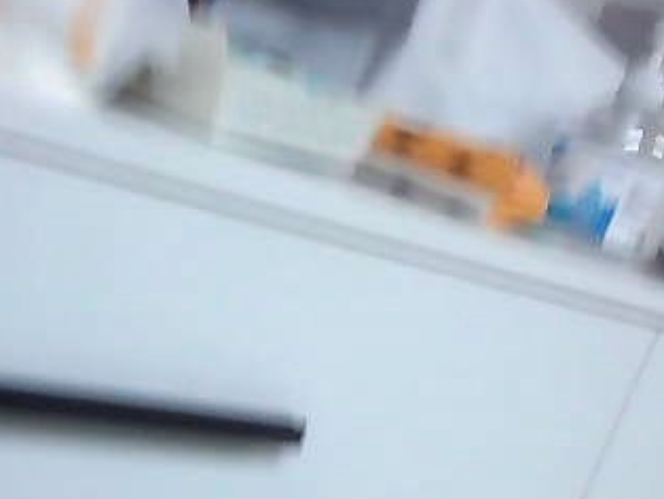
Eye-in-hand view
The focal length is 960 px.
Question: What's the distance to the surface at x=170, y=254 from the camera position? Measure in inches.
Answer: approx. 16 in

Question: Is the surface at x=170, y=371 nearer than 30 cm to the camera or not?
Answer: nope

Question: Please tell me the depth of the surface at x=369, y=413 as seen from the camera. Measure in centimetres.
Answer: approx. 48 cm

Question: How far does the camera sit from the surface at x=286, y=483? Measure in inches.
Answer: approx. 18 in

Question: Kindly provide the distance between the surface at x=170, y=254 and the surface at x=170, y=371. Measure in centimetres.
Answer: approx. 5 cm

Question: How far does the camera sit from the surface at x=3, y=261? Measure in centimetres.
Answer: approx. 36 cm

